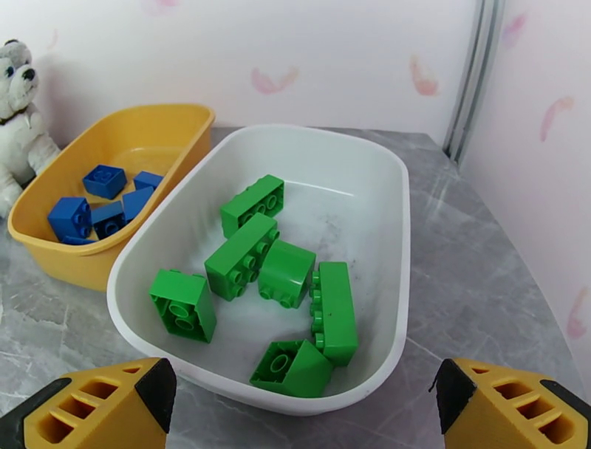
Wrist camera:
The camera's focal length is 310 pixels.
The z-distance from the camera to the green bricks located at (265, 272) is 20.9 centimetres.
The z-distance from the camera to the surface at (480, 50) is 34.3 centimetres.
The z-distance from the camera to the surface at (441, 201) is 33.7 centimetres.
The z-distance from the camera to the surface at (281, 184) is 27.9 centimetres.
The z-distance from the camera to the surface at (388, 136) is 44.9 centimetres.
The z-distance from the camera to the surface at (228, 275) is 20.0 centimetres.
